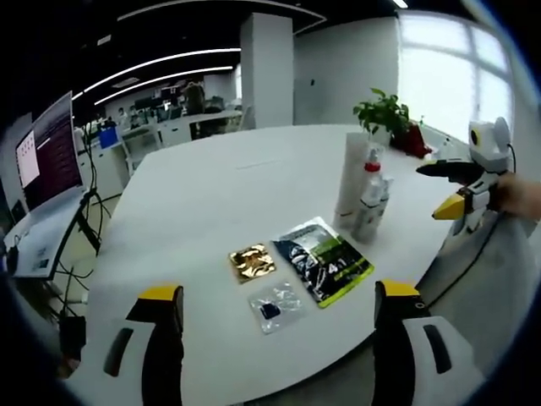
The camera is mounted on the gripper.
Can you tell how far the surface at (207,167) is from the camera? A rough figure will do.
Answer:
62 cm
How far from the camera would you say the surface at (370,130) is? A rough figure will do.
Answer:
90 cm
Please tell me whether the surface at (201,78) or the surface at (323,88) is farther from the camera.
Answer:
the surface at (201,78)
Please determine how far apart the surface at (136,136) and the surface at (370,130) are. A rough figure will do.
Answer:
211 cm
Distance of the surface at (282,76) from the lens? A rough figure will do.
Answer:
250 cm
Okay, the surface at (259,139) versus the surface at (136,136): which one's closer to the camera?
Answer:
the surface at (259,139)
